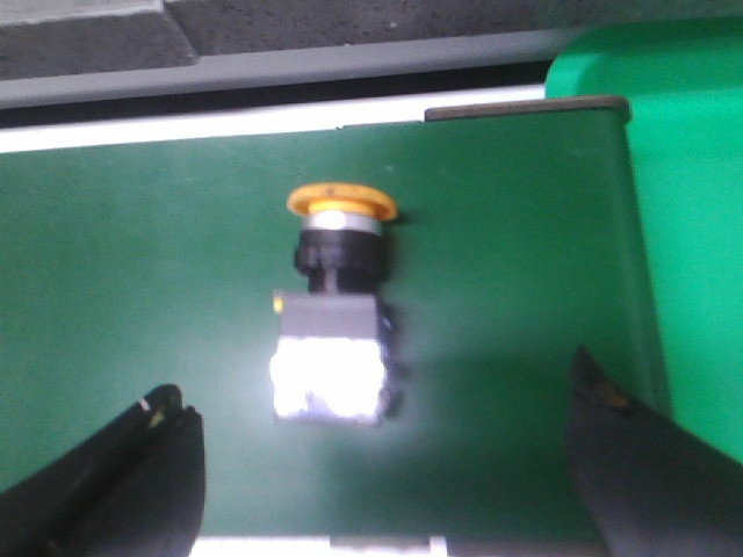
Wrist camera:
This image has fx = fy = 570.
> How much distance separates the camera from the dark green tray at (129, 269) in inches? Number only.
8.8
